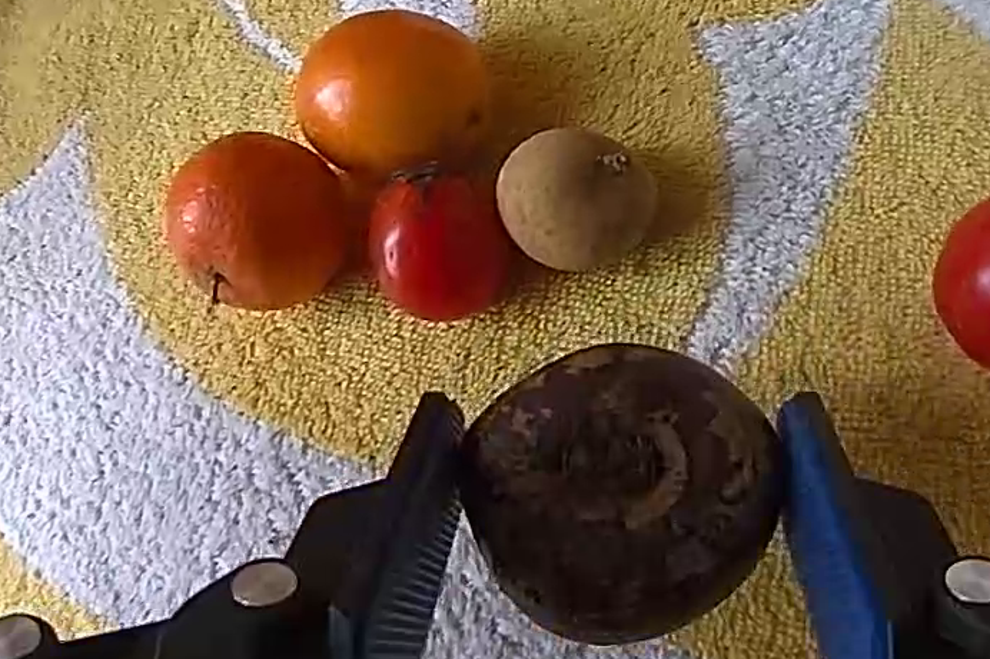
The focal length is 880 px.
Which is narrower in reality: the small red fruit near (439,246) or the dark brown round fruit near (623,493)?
the small red fruit
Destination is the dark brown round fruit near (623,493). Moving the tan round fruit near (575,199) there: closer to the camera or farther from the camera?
closer
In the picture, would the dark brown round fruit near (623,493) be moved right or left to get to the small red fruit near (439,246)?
left
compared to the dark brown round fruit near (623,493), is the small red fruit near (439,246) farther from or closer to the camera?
farther
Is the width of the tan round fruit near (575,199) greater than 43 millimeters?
no
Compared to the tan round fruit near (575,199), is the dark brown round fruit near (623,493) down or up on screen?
down
